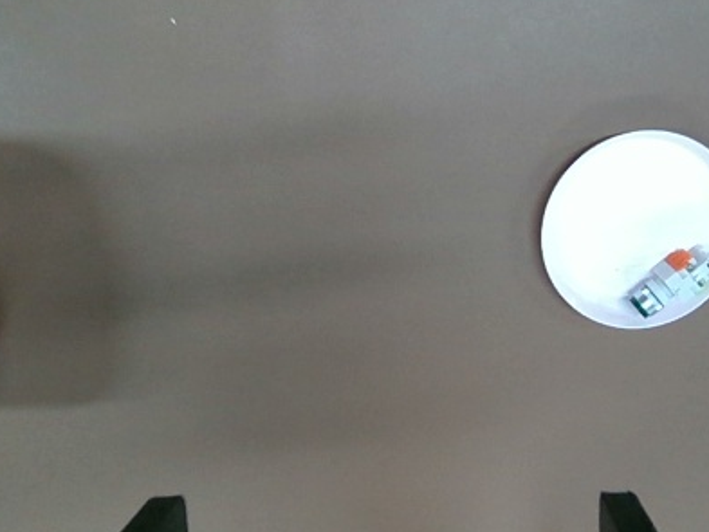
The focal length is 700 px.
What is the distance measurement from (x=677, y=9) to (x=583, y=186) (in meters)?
0.170

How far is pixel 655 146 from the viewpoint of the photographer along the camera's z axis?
593mm

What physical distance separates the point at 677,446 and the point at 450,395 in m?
0.243

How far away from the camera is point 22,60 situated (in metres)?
0.617

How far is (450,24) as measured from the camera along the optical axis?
58.1cm

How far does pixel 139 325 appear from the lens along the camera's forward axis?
26.84 inches

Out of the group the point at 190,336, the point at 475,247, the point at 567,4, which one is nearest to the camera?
the point at 567,4

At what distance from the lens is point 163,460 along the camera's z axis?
724 millimetres

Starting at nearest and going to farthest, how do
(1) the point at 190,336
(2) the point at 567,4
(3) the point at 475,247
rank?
(2) the point at 567,4, (3) the point at 475,247, (1) the point at 190,336

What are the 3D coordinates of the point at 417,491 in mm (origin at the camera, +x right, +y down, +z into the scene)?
(66, 231, 717)

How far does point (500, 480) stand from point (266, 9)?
0.502 metres

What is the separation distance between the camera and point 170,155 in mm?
632

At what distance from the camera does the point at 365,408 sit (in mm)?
692

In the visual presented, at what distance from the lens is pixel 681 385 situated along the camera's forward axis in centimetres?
66.3

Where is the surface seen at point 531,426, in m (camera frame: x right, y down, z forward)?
(0.178, 0.161, 0.687)

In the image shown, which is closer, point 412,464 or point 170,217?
point 170,217

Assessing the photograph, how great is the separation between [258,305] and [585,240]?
0.308m

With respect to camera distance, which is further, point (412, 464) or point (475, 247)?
point (412, 464)

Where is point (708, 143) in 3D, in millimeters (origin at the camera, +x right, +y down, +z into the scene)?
(319, -111, 593)

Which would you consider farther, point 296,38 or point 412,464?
point 412,464

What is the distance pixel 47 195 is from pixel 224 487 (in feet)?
1.078

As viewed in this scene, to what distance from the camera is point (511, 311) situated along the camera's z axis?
0.652 meters

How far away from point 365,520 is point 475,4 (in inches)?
20.32
